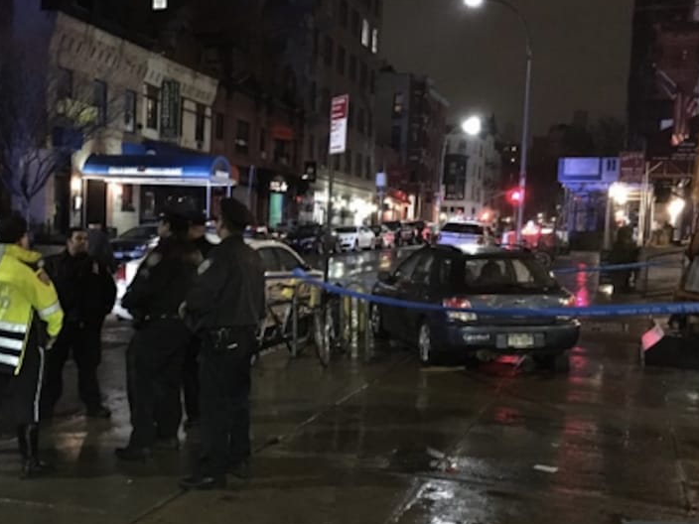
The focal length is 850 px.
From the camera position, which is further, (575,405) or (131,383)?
(575,405)

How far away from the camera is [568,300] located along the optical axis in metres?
10.6

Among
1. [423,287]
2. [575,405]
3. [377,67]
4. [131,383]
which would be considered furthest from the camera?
[377,67]

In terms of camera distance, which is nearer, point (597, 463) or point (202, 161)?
point (597, 463)

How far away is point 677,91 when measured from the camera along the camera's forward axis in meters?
47.3

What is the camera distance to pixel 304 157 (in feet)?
187

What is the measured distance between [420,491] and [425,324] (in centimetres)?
495

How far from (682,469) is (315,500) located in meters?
3.03

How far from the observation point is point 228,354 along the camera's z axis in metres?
5.81

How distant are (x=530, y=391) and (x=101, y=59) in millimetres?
28237

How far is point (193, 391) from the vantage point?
7379mm

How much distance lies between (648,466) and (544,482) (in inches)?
42.7

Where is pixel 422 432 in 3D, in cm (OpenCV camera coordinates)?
(64, 150, 759)

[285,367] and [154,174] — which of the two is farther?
[154,174]

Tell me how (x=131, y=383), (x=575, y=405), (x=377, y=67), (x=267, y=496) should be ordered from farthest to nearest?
(x=377, y=67), (x=575, y=405), (x=131, y=383), (x=267, y=496)

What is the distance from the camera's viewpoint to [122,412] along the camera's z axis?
7.96m

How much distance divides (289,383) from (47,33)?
24685mm

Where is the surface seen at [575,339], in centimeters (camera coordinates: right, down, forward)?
(278, 96, 1069)

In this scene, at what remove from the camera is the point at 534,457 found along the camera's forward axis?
22.8 feet

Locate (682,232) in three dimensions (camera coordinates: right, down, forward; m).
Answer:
(14.96, -1.32, 39.09)

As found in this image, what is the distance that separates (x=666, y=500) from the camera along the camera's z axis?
19.9 feet

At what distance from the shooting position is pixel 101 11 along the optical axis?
39.7 metres

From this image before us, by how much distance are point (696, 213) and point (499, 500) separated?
333 inches
